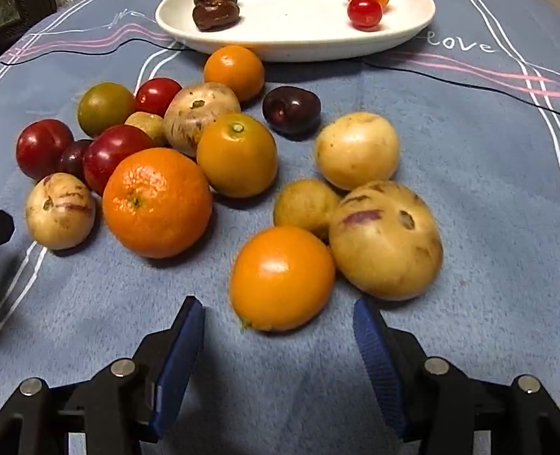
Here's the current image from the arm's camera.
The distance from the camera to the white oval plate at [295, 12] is 0.269 m.
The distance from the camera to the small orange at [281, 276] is 0.105 m.
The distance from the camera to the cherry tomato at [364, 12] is 0.224 m.
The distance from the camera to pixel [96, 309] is 0.133 m.
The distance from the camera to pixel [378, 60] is 0.215 m.
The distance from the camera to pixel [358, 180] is 0.138 m.
